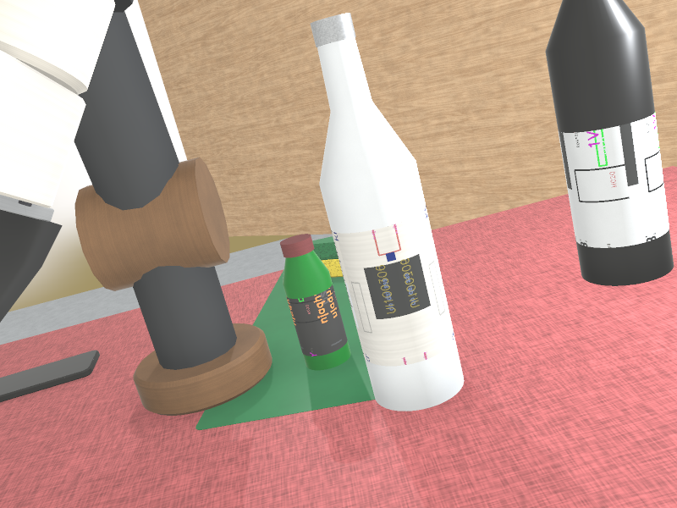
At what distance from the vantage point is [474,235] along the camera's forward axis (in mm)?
943

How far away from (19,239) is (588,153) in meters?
0.511

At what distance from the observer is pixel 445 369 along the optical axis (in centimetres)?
52.9

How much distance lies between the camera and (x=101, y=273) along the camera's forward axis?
606 mm

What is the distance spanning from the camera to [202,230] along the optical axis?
59.4 centimetres

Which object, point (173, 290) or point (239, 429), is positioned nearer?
point (239, 429)

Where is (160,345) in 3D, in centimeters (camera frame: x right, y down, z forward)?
(-17.0, 8.7, 64.3)

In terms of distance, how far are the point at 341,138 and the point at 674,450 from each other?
0.976 feet

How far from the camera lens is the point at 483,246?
0.885 metres

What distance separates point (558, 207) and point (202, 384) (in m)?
0.596

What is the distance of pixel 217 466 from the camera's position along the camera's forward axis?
52.6cm

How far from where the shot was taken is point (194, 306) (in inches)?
24.73

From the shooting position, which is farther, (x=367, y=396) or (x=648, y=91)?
(x=648, y=91)

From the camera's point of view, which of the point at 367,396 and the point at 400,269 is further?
the point at 367,396

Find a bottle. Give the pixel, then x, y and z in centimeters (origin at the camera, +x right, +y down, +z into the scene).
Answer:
(382, 237), at (3.2, -1.2, 49.2)

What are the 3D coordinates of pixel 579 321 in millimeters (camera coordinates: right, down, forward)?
(217, 61, 609)

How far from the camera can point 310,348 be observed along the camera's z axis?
64.1cm

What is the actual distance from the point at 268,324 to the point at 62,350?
31.3 cm
